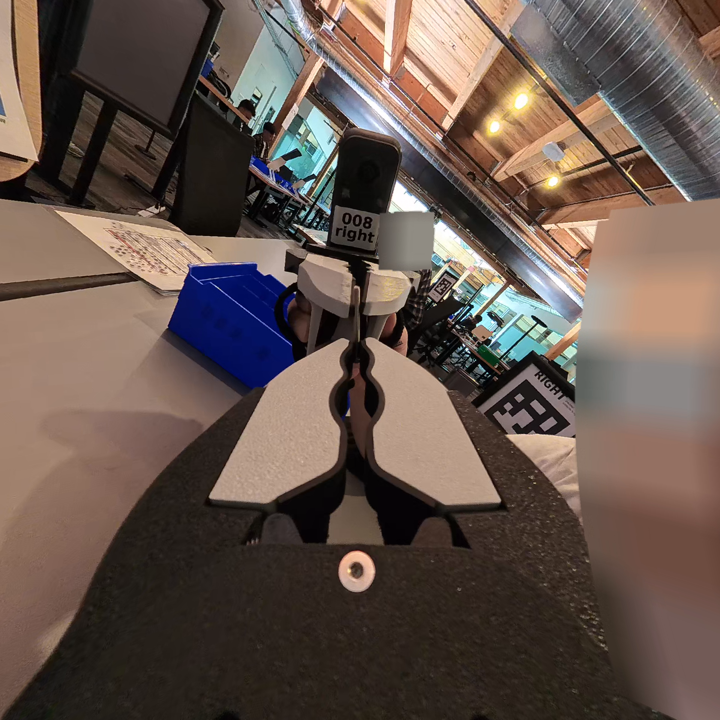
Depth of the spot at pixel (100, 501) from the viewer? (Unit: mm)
229
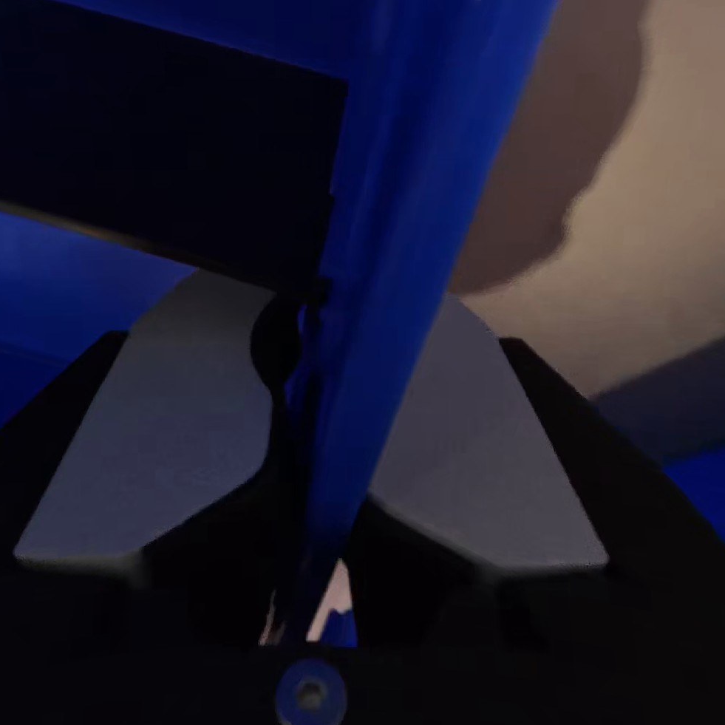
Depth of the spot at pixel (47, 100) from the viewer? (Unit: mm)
90
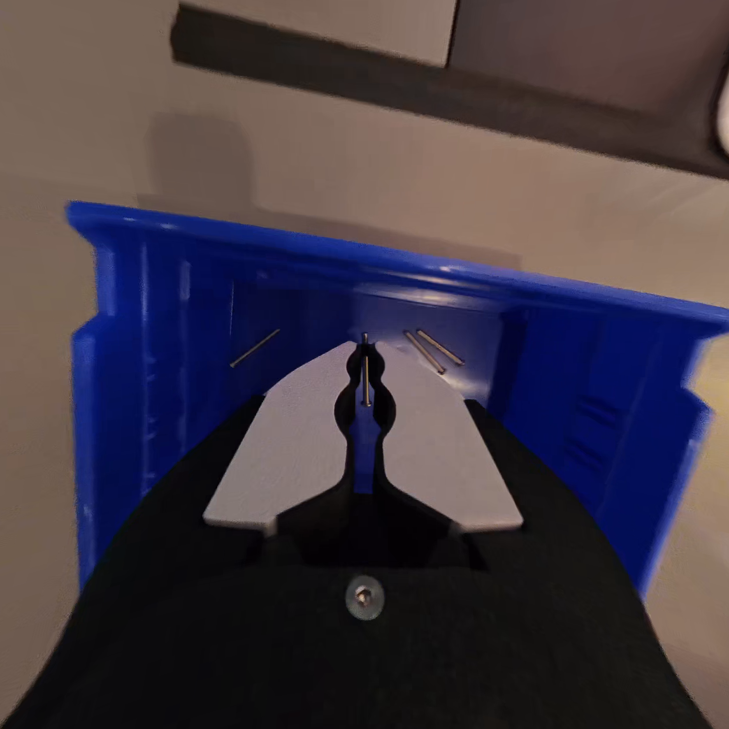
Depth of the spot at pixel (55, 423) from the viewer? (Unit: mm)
199
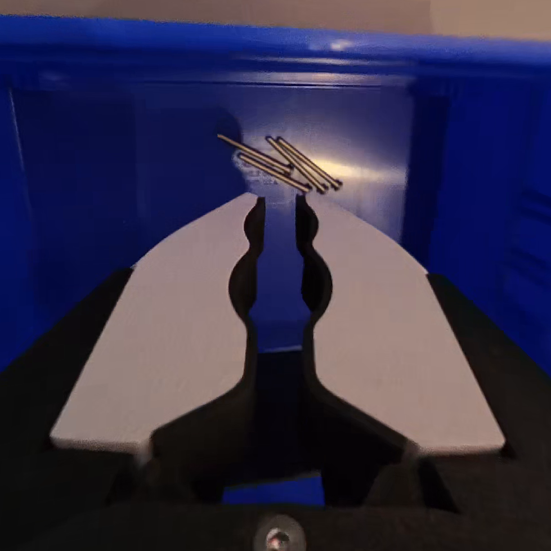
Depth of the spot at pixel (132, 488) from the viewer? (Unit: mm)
65
